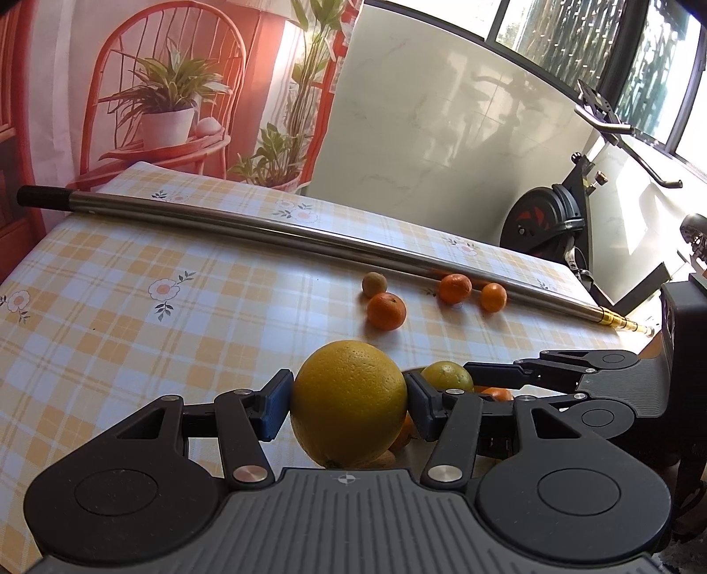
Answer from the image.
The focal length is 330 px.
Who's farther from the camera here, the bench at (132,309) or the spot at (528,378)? the bench at (132,309)
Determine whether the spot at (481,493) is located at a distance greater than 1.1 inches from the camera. yes
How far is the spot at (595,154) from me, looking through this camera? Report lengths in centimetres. 90.7 centimetres
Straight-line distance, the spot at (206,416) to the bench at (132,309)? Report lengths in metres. 0.221 metres
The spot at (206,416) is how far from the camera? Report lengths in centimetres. 8.8 centimetres
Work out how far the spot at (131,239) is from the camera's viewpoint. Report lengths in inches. 12.4 inches
